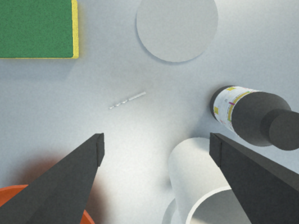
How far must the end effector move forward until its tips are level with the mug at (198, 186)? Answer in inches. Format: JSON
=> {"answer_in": 0.7}
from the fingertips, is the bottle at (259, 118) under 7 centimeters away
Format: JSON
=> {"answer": false}
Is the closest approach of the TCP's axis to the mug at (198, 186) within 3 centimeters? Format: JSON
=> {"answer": false}
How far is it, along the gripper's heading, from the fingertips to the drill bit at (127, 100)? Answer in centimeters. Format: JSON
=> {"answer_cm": 11.5}
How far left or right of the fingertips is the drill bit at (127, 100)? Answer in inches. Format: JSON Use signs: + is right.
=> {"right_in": -1.1}
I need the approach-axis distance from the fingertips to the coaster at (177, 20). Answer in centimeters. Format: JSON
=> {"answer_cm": 11.7}
